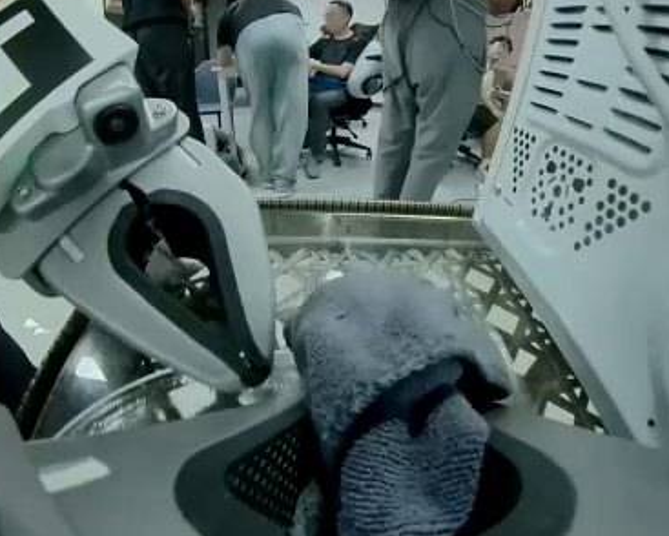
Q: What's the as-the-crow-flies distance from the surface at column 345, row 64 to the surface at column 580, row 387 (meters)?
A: Roughly 2.439 meters.
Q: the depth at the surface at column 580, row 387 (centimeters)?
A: Roughly 12.9 centimeters.
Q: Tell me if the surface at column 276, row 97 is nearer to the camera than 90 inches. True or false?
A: True.
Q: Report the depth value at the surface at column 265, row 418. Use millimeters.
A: Roughly 81 millimeters.
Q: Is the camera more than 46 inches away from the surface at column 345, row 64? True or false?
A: True.
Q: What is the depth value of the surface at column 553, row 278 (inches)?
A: Roughly 4.9 inches.
